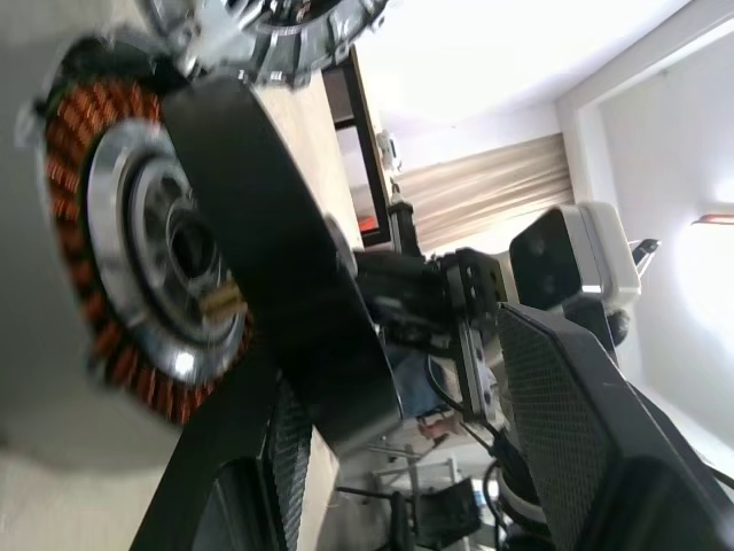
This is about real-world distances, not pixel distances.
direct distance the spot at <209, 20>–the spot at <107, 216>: 6.0 centimeters
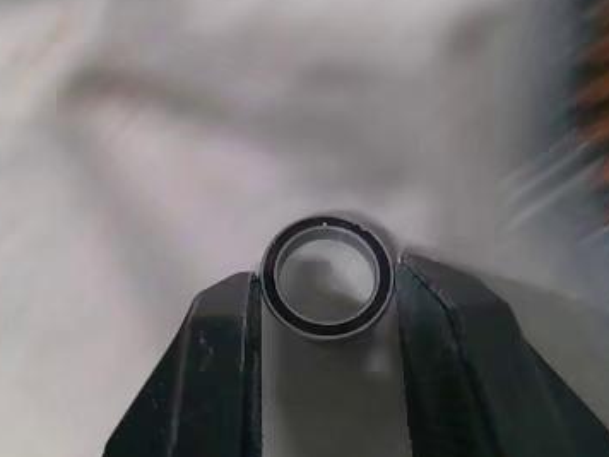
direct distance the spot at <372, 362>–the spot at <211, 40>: 6.5 centimeters
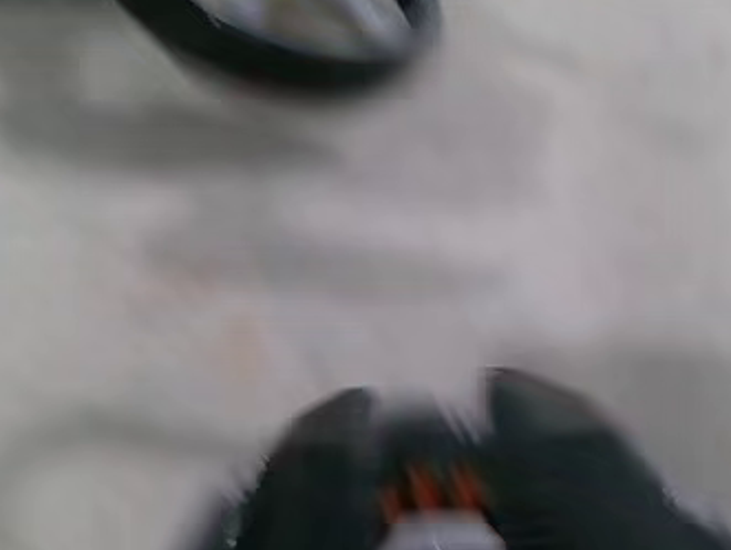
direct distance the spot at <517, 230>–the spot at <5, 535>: 11.3 centimeters
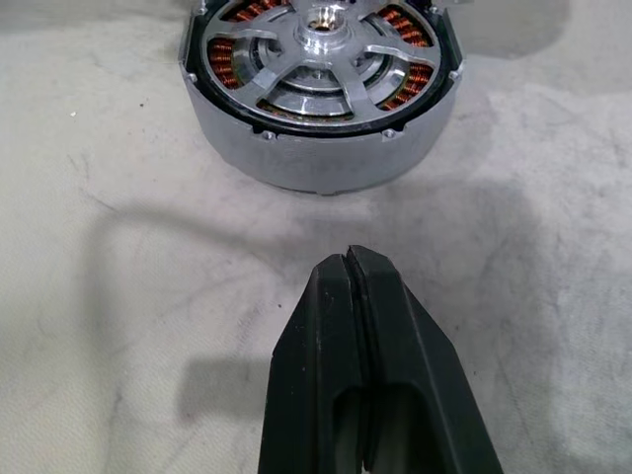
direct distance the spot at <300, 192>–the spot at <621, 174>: 12.4 centimeters
